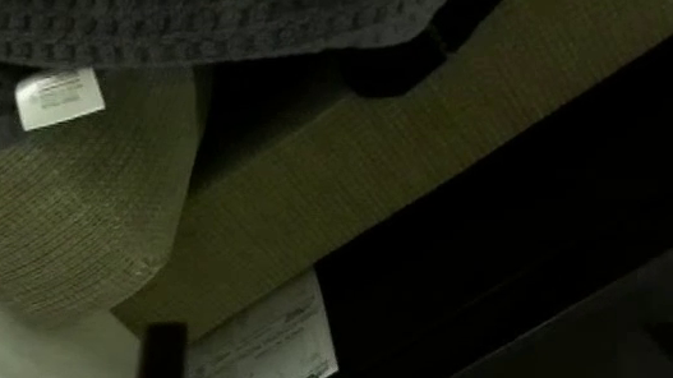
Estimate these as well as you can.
viewer distance to pixel column 295, row 164	703 millimetres.
range to pixel column 105, row 167	565 millimetres.
camera depth of pixel column 268, row 346	737 millimetres.
distance from pixel column 105, row 167 to pixel column 295, row 164	177 millimetres.
pixel column 321, row 194 camera depth	721 millimetres.
pixel column 309, row 147 distance from pixel column 268, row 346	164 millimetres.
